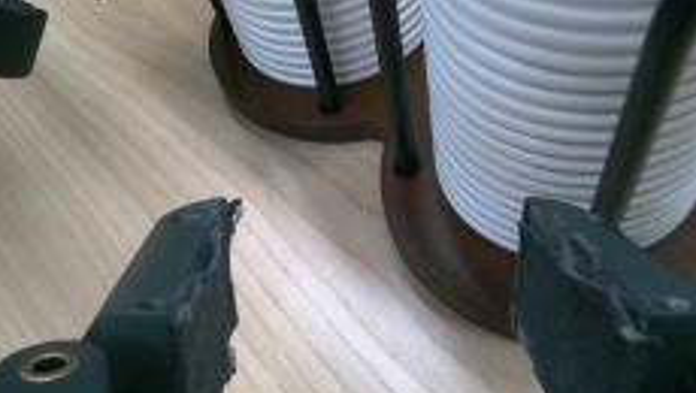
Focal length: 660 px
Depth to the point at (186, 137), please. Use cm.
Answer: About 24.6 centimetres.
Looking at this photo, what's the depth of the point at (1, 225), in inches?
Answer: 9.3 inches.
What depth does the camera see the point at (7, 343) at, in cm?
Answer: I'd say 20.8 centimetres.
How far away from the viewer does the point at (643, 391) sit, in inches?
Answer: I'd say 2.9 inches.
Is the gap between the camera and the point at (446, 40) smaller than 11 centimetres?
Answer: nope
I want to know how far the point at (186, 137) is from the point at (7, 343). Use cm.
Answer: About 9.4 centimetres.
